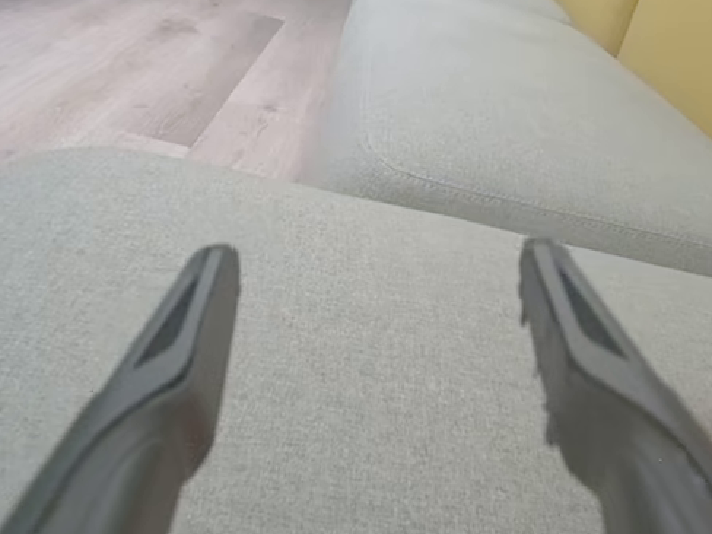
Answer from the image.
Where along the depth axis is pixel x=384, y=98, counting from the camera (inches)? Round it. Leave out the unit. Answer: 32
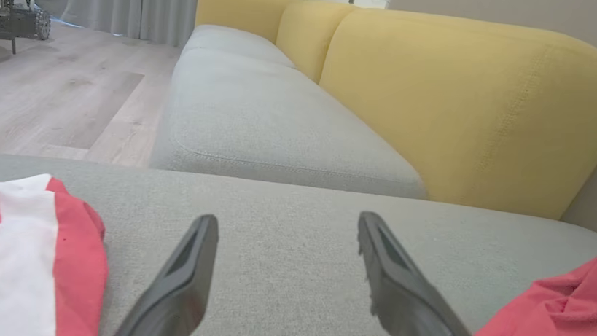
Where along the depth axis is pixel x=166, y=306, counting from the camera (inches)? Round it. Leave out the unit. Answer: 3
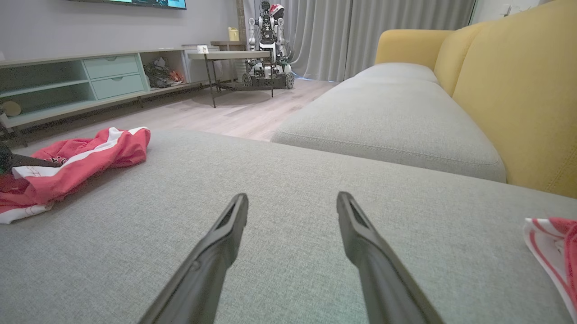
Where along the depth axis is pixel x=321, y=70, counting from the camera (inches)? Round it. Leave out the unit. Answer: 140
